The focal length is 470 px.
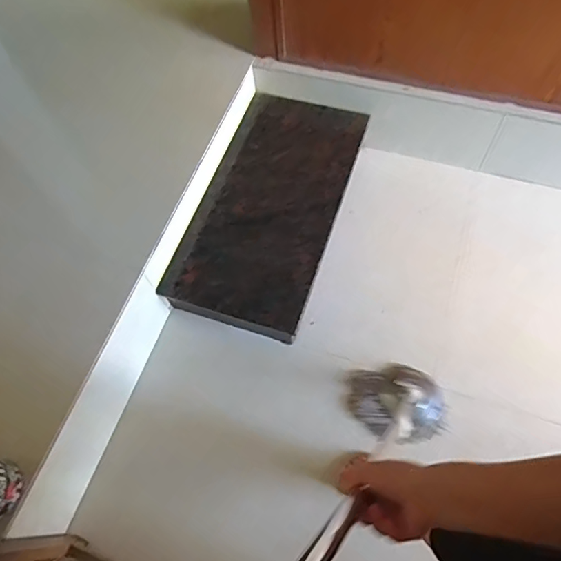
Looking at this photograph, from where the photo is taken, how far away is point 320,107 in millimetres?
1522

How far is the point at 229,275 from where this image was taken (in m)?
1.288

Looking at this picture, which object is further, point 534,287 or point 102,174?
point 102,174

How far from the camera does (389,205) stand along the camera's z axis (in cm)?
157.3

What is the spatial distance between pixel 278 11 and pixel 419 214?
75.6 centimetres

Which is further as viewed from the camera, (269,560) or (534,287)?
(534,287)

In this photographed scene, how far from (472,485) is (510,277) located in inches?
47.65

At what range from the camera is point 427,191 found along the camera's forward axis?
1.624 m

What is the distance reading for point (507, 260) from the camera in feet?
4.900

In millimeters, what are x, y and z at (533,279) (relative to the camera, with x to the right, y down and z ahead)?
(794, -3, 1472)

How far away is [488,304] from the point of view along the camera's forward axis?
1.488 meters

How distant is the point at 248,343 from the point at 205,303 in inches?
6.99

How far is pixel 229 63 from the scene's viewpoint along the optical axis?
1.482m

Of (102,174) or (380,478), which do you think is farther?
(102,174)

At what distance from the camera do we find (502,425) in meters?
1.198

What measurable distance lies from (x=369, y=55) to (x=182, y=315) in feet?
3.063

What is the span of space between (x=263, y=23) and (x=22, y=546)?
1.428 meters

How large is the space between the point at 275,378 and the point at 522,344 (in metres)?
0.771

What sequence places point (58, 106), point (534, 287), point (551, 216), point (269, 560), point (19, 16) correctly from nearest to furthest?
1. point (269, 560)
2. point (534, 287)
3. point (551, 216)
4. point (19, 16)
5. point (58, 106)

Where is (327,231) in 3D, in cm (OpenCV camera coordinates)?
(13.3, -13.7, 132.4)

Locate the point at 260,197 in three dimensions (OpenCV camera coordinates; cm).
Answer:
(-5.9, -25.1, 141.8)

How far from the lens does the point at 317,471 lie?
3.980ft

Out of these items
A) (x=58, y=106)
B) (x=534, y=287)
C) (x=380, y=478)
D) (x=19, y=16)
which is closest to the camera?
(x=380, y=478)
